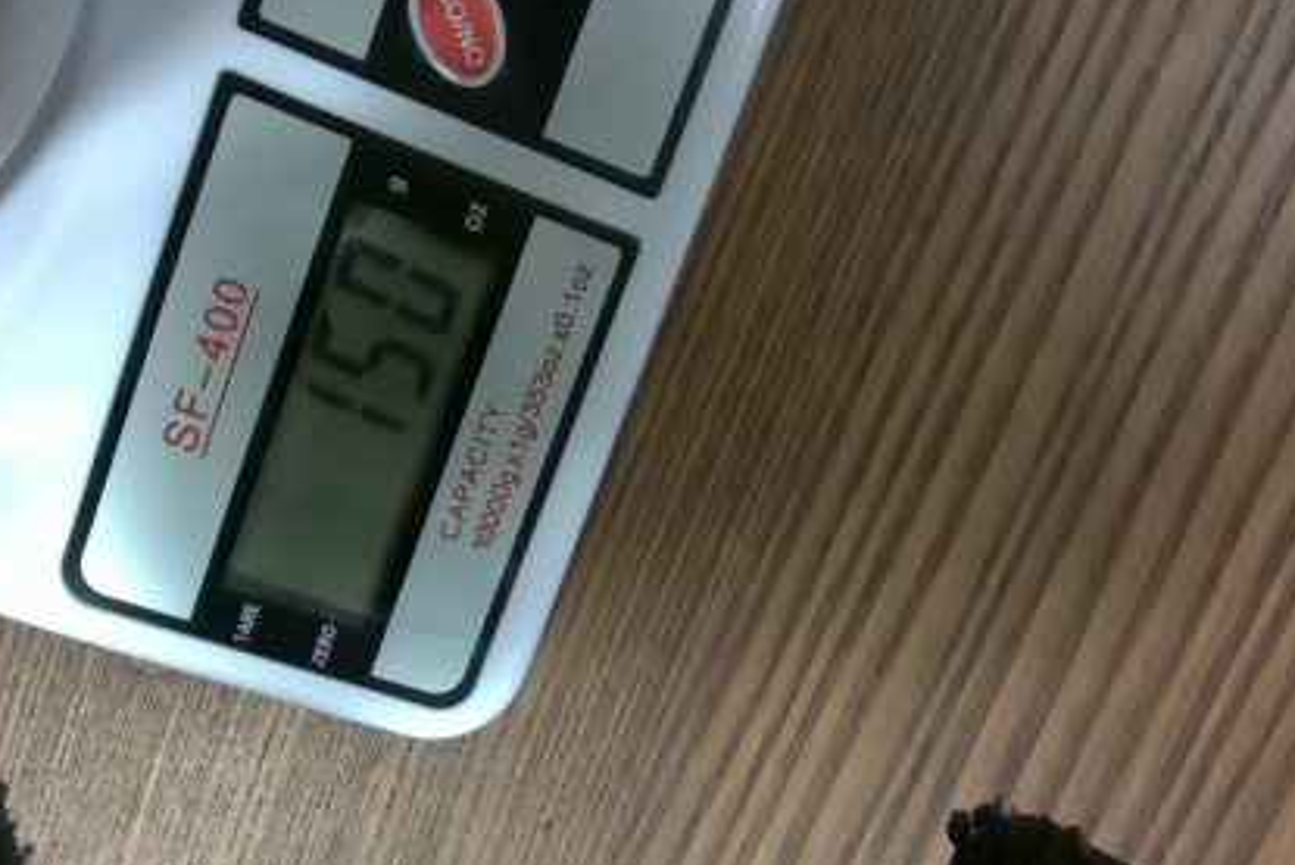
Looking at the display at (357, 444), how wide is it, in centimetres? Somewhere near 2.1 cm.
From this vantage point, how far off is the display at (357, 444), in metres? Somewhere near 0.131 m.
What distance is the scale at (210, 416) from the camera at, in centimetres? I'd estimate 12.7 cm.
